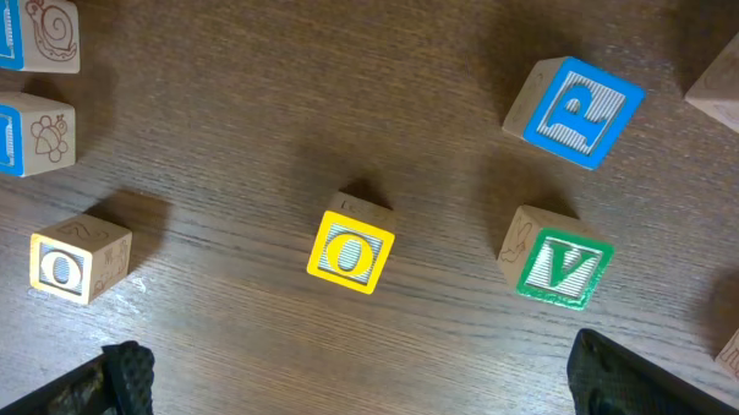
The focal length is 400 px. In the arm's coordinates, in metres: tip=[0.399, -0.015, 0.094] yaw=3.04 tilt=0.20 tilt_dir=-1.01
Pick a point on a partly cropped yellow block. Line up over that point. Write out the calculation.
Partly cropped yellow block: at (354, 240)
Spot straight below the gripper: (369, 251)
Offset right in the picture ~ -0.006 m
Offset up in the picture ~ 0.004 m
Picture right, in the arm's axes = (cos(yaw), sin(yaw)) = (cos(3.04), sin(3.04)) = (-0.995, 0.101)
Picture up, in the arm's axes = (-sin(yaw), cos(yaw)) = (-0.101, -0.995)
Move = offset right * picture right + offset up * picture up = -0.006 * (-0.995, 0.101) + 0.004 * (-0.101, -0.995) = (0.006, -0.005) m
Target = tip + move = (0.399, -0.015) + (0.006, -0.005) = (0.405, -0.020) m
Distance to move = sqrt(0.006**2 + (-0.005)**2) = 0.008 m
Lined up to begin with (within 0.02 m)? 0.008 < 0.02, so yes
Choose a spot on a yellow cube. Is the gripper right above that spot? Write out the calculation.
Yellow cube: at (80, 249)
Spot straight below the gripper: (369, 251)
Offset right in the picture ~ -0.133 m
Offset up in the picture ~ -0.007 m
Picture right, in the arm's axes = (cos(yaw), sin(yaw)) = (cos(3.04), sin(3.04)) = (-0.995, 0.101)
Picture up, in the arm's axes = (-sin(yaw), cos(yaw)) = (-0.101, -0.995)
Move = offset right * picture right + offset up * picture up = -0.133 * (-0.995, 0.101) + (-0.007) * (-0.101, -0.995) = (0.133, -0.006) m
Target = tip + move = (0.399, -0.015) + (0.133, -0.006) = (0.532, -0.021) m
Distance to move = sqrt(0.133**2 + (-0.006)**2) = 0.133 m
Lined up (within 0.02 m)? 0.133 >= 0.02, so no
